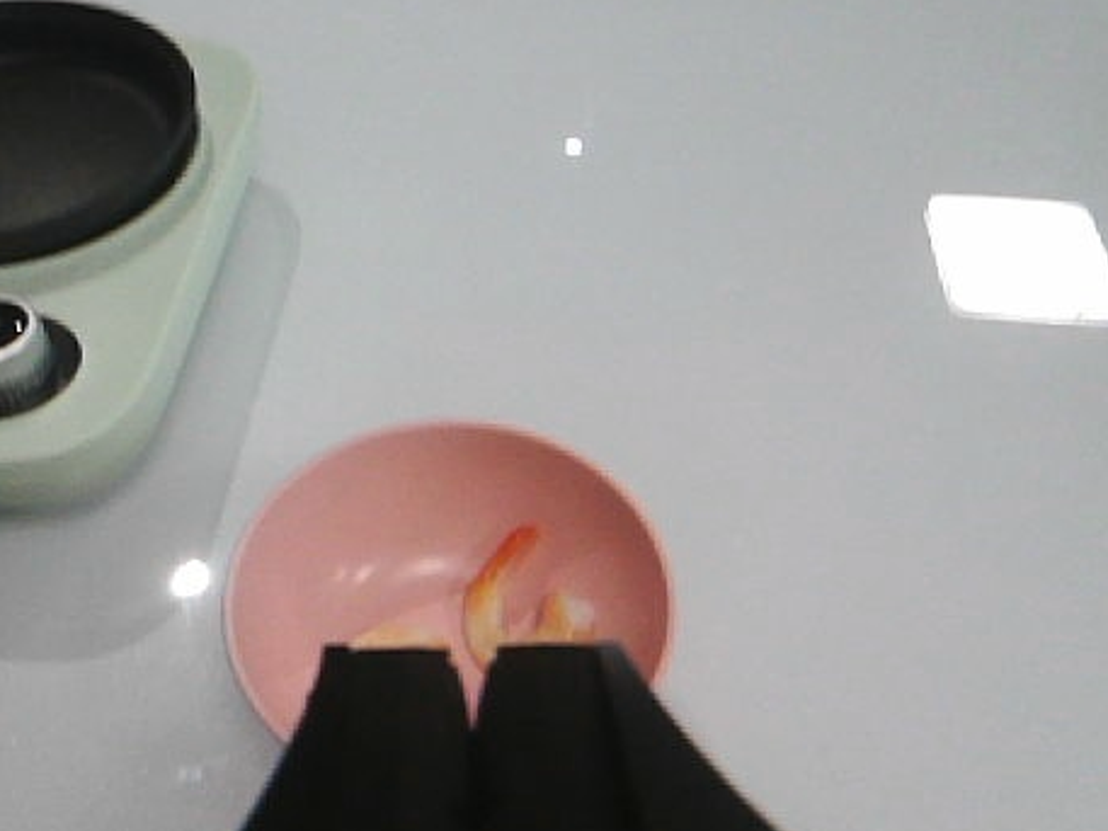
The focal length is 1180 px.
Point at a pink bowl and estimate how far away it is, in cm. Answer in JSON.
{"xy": [374, 539], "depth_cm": 39.3}
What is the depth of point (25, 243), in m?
0.42
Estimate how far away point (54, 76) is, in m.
0.52
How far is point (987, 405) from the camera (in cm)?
46.6
